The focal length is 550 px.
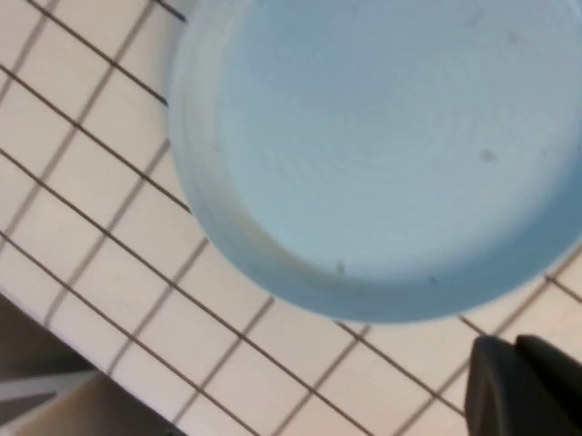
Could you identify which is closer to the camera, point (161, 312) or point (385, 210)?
point (385, 210)

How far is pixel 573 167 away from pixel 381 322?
0.114 m

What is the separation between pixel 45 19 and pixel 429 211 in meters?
0.245

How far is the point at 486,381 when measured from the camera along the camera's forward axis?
10.1cm

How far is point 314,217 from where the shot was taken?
0.289 metres

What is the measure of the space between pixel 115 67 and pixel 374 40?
14.8 centimetres

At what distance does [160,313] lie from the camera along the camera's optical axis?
1.140ft

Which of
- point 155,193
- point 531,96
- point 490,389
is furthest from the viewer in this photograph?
point 155,193

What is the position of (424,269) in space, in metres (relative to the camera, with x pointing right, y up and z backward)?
(0.071, -0.023, -0.279)

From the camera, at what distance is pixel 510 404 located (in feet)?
0.283

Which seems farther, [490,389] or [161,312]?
[161,312]

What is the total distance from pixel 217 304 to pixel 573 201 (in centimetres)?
20.0

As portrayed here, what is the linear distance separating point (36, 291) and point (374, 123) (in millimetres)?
247

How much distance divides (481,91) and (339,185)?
0.079 metres

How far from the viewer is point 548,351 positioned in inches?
4.12

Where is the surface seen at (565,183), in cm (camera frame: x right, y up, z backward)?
(12.7, 1.8, -25.0)

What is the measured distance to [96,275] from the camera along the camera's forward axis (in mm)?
352

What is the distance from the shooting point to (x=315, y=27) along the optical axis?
0.264m

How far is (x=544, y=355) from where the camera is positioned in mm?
102

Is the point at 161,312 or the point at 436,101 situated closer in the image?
the point at 436,101

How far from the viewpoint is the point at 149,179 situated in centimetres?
32.5

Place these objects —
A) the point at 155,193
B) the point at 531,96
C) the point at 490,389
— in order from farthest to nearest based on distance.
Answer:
the point at 155,193 → the point at 531,96 → the point at 490,389

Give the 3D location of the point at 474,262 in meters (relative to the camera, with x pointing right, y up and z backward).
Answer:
(0.093, -0.019, -0.269)
